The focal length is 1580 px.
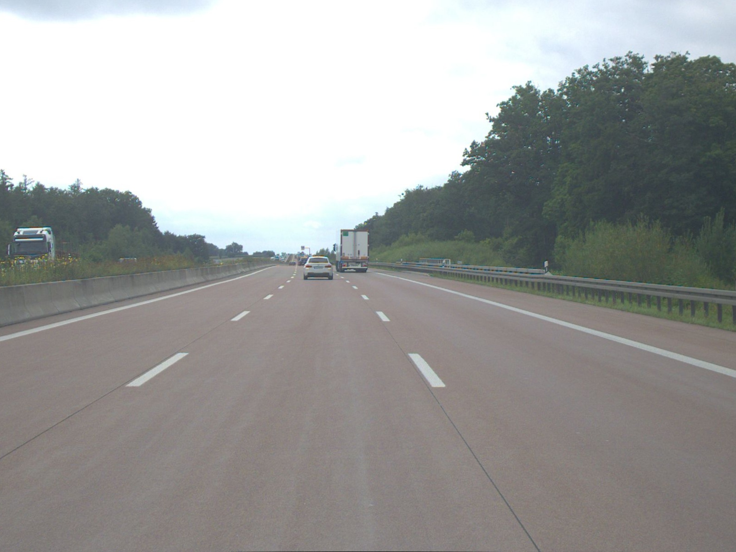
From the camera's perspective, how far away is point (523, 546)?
27.1ft

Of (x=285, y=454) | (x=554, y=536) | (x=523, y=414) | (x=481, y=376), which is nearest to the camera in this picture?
(x=554, y=536)

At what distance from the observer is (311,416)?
48.3 feet

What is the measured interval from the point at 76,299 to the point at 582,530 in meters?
33.2

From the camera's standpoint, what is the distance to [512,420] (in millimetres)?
14502

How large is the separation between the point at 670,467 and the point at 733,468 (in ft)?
1.48

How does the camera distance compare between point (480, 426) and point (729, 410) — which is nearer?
point (480, 426)

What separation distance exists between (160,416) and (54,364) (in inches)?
271

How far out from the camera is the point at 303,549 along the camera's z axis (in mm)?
8182

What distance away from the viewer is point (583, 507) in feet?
31.7

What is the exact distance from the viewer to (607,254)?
217 feet

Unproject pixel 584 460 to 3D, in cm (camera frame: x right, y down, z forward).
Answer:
(162, 137, 1181)

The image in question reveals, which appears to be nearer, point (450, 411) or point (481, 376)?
point (450, 411)

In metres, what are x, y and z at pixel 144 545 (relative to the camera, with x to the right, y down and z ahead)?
(-1.17, 1.40, 8.27)

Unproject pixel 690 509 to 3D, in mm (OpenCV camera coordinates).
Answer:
(1934, 1393, 9487)

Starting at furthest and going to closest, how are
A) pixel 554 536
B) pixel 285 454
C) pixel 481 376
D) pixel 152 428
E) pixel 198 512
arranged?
1. pixel 481 376
2. pixel 152 428
3. pixel 285 454
4. pixel 198 512
5. pixel 554 536

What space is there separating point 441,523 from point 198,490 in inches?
74.9

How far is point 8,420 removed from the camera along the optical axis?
14.2 meters

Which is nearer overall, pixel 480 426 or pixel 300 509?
pixel 300 509

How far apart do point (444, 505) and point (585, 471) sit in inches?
73.8

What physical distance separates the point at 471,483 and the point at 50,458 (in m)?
3.20

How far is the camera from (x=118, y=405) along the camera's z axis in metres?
15.7

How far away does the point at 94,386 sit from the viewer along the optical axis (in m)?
17.9
